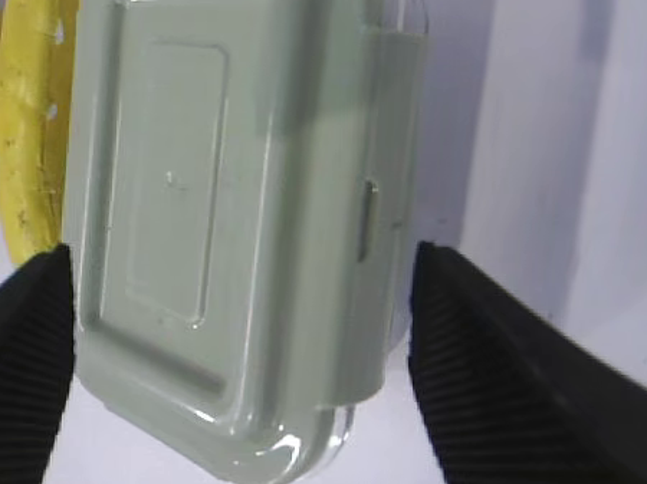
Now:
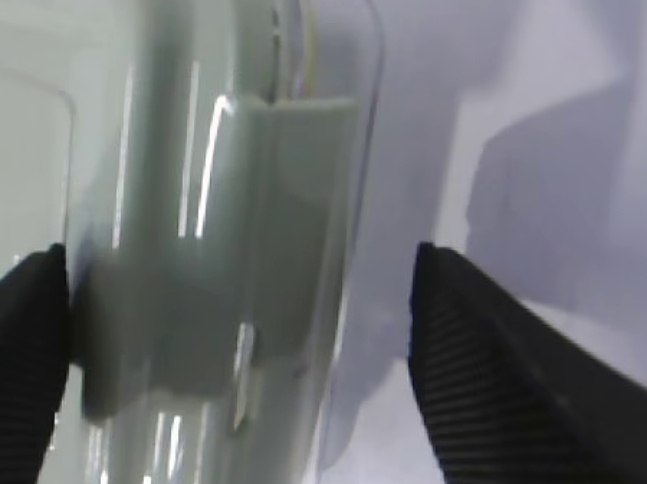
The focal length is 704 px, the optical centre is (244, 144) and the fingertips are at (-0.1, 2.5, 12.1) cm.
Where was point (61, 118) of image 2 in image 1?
[215, 66]
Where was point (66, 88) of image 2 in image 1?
[221, 44]
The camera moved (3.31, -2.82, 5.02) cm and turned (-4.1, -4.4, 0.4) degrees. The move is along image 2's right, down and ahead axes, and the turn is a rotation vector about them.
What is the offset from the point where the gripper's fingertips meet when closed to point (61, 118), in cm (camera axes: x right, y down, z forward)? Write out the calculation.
Same point in image 1: (215, 66)
Lens distortion: small
With the camera's turn undone = (215, 66) rotated by (4.1, 4.4, -0.4) degrees = (268, 15)
Shift in x = 268 - 61 = 207 px
Pixels from centre = 268 - 244 = 24 px
Depth = (focal length · move right - pixels from centre · move ahead) / shift = (704 · 3.31 - 24 · 5.02) / 207 = (2330.24 - 120.48) / 207 = 2209.76 / 207 = 10.7 cm
Right of the camera = (x - centre x) · depth / focal length = (61 - 244) · 10.7 / 704 = -2.8 cm
Down from the camera = (y - centre y) · depth / focal length = (118 - 144) · 10.7 / 704 = -0.4 cm
Offset = (right, down, depth) - fingertips = (-2.8, -0.4, 10.7) - (-0.1, 2.5, 12.1) = (-2.7, -2.9, -1.4) cm
Between the fingers? no
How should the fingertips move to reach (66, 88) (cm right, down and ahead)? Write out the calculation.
Same point in image 1: (221, 44)
Lens distortion: small
With the camera's turn undone = (221, 44) rotated by (4.1, 4.4, -0.4) degrees = (274, -8)
Shift in x = 274 - 66 = 208 px
Pixels from centre = 274 - 244 = 30 px
Depth = (focal length · move right - pixels from centre · move ahead) / shift = (704 · 3.31 - 30 · 5.02) / 208 = (2330.24 - 150.6) / 208 = 2179.64 / 208 = 10.5 cm
Right of the camera = (x - centre x) · depth / focal length = (66 - 244) · 10.5 / 704 = -2.7 cm
Down from the camera = (y - centre y) · depth / focal length = (88 - 144) · 10.5 / 704 = -0.8 cm
Offset = (right, down, depth) - fingertips = (-2.7, -0.8, 10.5) - (-0.1, 2.5, 12.1) = (-2.6, -3.3, -1.6) cm
Between the fingers? no
